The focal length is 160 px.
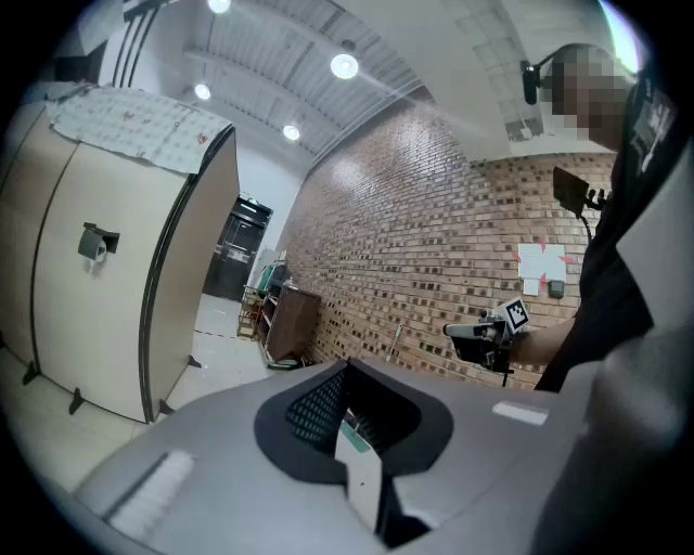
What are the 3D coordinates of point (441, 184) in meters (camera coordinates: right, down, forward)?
(0.878, -0.844, 1.274)

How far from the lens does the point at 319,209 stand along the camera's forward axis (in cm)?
326.4

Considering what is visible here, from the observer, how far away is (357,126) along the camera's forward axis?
11.458 feet

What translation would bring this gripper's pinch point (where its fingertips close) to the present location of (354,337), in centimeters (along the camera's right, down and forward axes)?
(6.2, 54.2, 140.7)

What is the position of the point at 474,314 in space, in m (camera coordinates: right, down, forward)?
(0.785, 0.240, 0.846)

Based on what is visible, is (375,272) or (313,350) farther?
(313,350)

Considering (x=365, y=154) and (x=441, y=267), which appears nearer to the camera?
(x=441, y=267)

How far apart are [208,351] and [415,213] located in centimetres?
275.2

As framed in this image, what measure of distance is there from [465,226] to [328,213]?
2350 mm

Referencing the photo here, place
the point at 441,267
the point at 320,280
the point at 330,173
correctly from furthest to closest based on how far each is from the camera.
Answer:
the point at 330,173 > the point at 320,280 > the point at 441,267

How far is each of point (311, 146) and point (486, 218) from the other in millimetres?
6309

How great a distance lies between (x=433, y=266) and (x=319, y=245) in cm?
195.3

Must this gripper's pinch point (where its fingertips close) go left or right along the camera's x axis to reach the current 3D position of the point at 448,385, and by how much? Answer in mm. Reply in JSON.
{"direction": "right", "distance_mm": 38}

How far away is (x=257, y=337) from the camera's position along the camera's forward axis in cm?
244.2

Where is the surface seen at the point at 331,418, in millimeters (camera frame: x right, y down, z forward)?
(-9, 86, 80)

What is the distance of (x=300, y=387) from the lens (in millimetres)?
68

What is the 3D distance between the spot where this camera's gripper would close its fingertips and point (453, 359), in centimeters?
109.2

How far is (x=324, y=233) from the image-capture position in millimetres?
2685

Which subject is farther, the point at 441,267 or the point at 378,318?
the point at 378,318

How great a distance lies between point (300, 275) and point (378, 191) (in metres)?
1.895

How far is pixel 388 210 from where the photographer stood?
67.18 inches

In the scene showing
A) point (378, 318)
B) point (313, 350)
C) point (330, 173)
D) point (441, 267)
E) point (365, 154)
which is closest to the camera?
point (441, 267)

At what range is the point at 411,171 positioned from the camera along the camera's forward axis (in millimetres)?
1613

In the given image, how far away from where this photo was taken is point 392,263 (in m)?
1.461

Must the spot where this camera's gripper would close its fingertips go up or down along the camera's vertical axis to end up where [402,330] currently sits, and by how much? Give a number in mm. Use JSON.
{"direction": "down", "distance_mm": 361}

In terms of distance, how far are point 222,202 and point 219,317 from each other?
2.724 metres

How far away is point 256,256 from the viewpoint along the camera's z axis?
4.707 m
